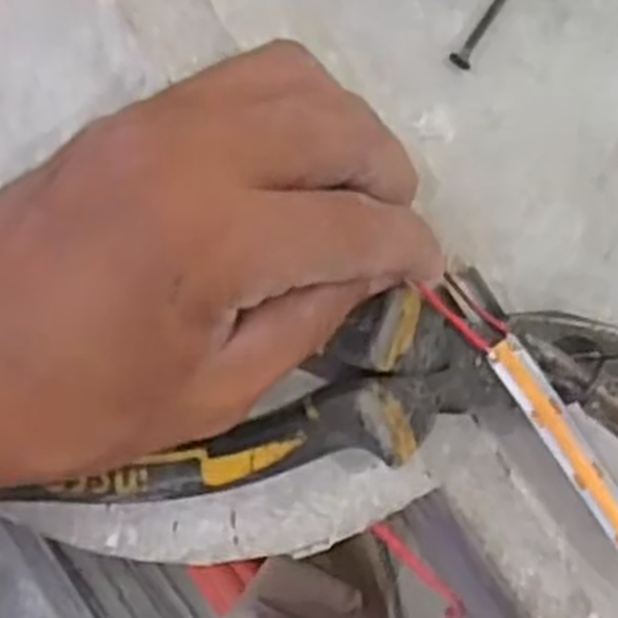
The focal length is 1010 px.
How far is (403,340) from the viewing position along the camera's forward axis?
10.51 inches

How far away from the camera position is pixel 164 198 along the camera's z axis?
205 mm

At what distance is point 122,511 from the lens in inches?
11.48

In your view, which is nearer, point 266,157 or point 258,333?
point 266,157

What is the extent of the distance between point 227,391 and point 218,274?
41 mm

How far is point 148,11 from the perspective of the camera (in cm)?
28.2

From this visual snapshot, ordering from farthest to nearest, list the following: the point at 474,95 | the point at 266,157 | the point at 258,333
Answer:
the point at 474,95
the point at 258,333
the point at 266,157

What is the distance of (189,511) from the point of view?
0.959 feet

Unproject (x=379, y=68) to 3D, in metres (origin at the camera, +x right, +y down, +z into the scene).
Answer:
(0.020, -0.069, 0.291)

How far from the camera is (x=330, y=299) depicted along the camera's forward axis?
0.250m

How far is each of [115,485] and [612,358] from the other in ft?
0.456

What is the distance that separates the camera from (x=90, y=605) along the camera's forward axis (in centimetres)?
105.9

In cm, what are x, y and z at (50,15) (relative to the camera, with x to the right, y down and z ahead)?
(-6.9, -7.9, 27.8)

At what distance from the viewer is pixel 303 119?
0.220m

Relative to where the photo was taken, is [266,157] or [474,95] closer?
[266,157]

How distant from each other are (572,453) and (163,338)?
128 mm

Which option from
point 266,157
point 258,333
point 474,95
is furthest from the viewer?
point 474,95

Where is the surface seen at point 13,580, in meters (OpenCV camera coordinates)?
(-0.293, 0.271, 1.027)

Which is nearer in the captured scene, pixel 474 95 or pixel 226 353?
pixel 226 353

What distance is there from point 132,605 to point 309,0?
90.0cm

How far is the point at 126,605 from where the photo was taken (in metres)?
1.073

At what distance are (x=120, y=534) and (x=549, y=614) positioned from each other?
13.0cm

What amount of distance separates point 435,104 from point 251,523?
0.132 metres
